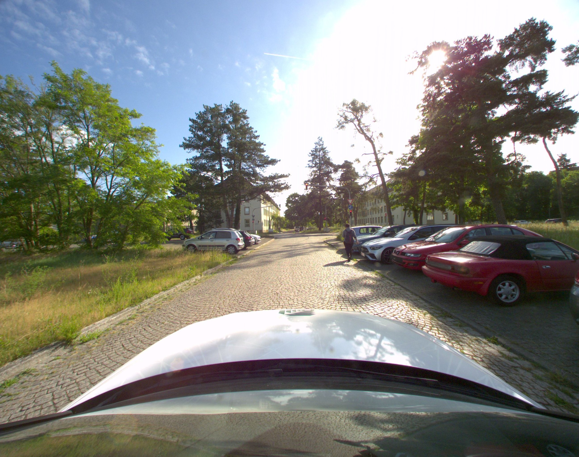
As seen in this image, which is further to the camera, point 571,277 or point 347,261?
point 347,261

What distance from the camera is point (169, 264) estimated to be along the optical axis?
9.12 m

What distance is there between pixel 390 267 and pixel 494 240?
3628 mm

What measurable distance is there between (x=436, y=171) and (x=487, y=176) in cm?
493

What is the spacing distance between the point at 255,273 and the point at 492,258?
236 inches

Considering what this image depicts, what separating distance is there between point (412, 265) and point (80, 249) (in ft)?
54.8

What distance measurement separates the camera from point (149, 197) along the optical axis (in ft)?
38.5

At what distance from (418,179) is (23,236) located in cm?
2131

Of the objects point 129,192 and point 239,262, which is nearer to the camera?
point 239,262

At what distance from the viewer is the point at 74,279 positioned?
264 inches

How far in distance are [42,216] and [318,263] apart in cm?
1605

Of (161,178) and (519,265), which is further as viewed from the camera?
(161,178)

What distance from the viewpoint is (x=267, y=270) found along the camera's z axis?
756 centimetres

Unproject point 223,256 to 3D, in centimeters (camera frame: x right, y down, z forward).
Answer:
(-336, 136, 1033)

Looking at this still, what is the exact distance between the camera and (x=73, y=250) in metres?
12.6

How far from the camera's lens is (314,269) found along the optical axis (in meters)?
7.61

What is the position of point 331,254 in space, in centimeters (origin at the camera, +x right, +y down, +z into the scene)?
(207, 148, 1173)

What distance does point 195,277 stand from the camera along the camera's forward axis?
7.10m

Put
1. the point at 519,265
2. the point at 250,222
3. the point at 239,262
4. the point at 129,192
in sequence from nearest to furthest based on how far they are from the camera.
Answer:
the point at 519,265 → the point at 239,262 → the point at 129,192 → the point at 250,222

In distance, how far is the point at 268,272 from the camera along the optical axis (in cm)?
732

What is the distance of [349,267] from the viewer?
8153mm

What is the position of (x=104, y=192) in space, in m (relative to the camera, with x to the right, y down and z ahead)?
(-10.72, -1.94, 12.31)

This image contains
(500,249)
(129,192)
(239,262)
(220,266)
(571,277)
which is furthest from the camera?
(129,192)
